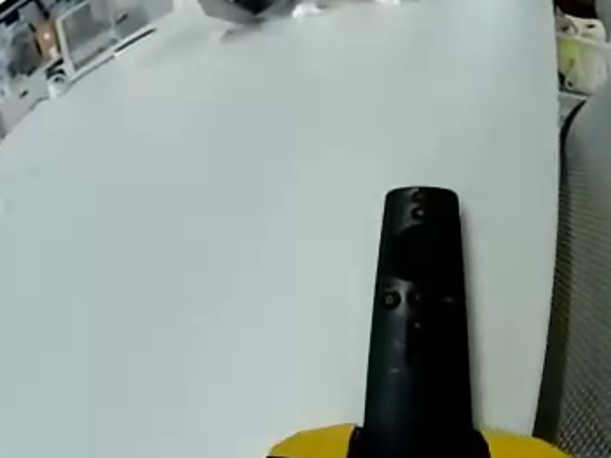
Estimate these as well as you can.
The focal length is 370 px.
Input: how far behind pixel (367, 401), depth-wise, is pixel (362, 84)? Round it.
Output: Approximately 7 inches.
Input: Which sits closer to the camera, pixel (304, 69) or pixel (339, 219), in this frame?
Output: The closer one is pixel (339, 219).
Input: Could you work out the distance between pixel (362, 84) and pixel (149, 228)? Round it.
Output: That's roughly 8 inches.
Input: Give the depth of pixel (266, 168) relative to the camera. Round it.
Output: About 10 inches from the camera.
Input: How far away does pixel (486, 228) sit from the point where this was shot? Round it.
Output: Looks like 7 inches.
